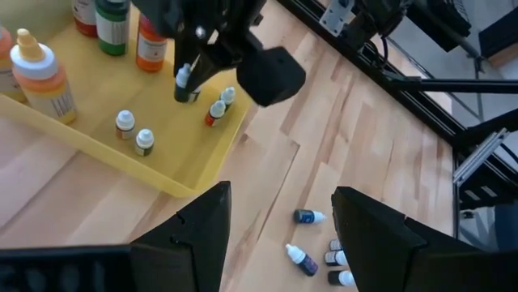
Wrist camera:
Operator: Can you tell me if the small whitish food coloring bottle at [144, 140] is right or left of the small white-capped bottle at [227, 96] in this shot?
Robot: Left
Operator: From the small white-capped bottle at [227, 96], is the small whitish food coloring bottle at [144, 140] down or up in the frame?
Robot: Down
